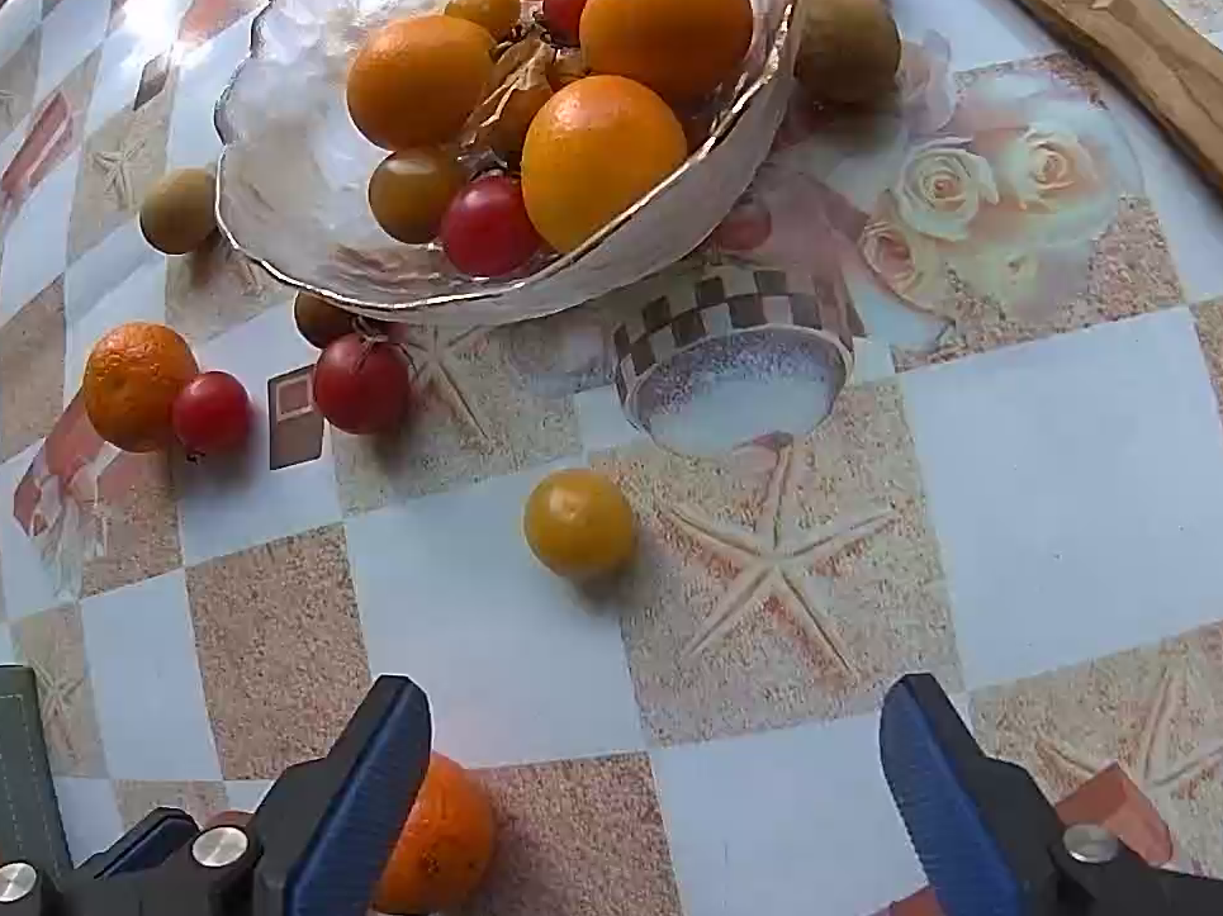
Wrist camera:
the yellow tomato located at (581, 525) span across: 2.1 cm
the checked tablecloth located at (1028, 512) depth (from camera): 13.7 cm
